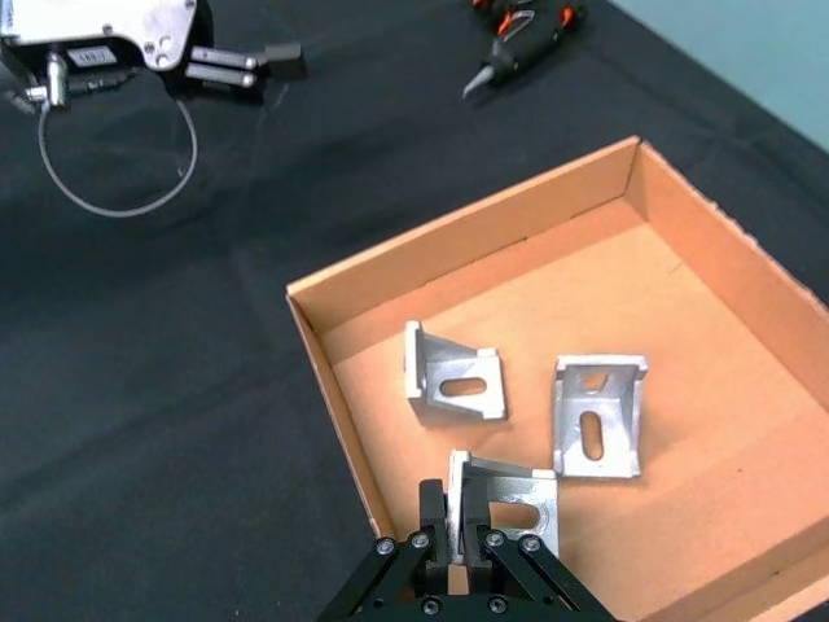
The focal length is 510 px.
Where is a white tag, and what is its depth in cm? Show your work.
Pixel: (84, 57)
Edge pixels: (72, 58), (113, 55)
Size in pixels = √((113 - 72)² + (58 - 55)²) = 41 px
Actual size ≈ 2.1 cm
Depth = focal length · actual size / size in pixels = 510 · 2.1 / 41 = 26.1 cm
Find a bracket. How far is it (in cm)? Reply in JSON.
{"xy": [597, 385], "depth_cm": 22.5}
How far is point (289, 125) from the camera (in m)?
0.371
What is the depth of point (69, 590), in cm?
22.5
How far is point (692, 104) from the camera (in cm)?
32.8
